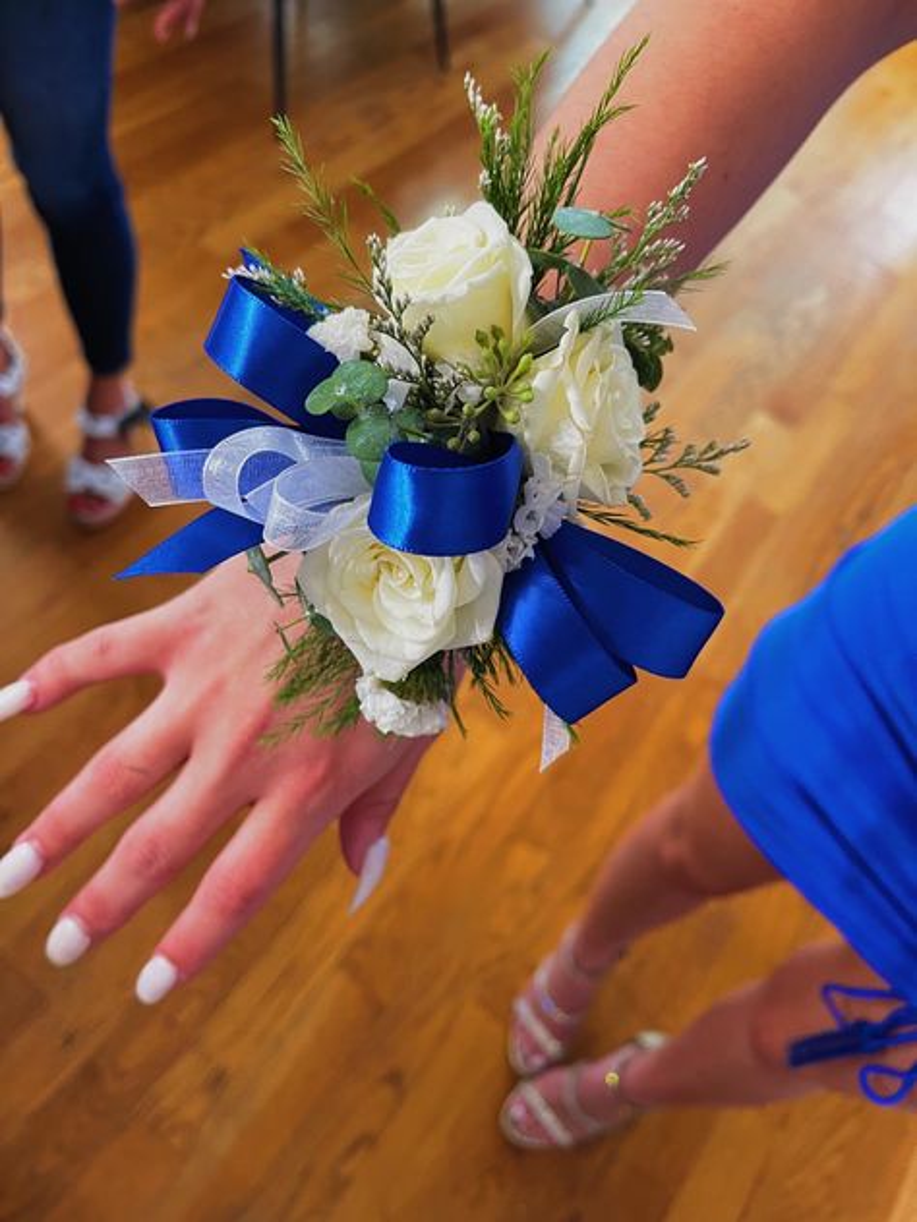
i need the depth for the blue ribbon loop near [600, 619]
approximately 34.3 cm

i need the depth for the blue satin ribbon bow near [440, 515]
approximately 31.3 cm

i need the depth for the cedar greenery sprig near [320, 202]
approximately 31.9 cm

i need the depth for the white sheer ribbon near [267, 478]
approximately 33.5 cm

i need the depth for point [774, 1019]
approximately 50.8 cm

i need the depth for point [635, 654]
approximately 34.7 cm

